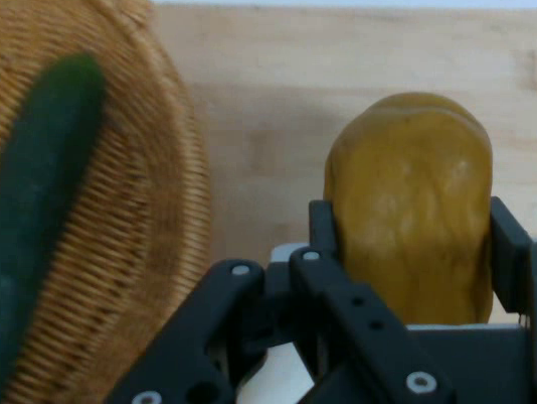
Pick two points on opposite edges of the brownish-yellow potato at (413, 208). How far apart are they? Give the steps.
Physical span ~ 4.4 cm
Edges: (333, 208), (490, 208)
Span in the image = 490 - 333 = 157 px
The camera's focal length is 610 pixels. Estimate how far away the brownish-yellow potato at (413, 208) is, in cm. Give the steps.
Depth = focal length * physical span / span in the image = 610 * 4.4 / 157 = 17.1 cm
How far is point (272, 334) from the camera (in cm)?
14.4
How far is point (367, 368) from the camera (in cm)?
10.0
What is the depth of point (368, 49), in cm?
32.7
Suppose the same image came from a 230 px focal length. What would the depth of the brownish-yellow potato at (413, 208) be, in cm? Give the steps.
Depth = focal length * physical span / span in the image = 230 * 4.4 / 157 = 6.4 cm
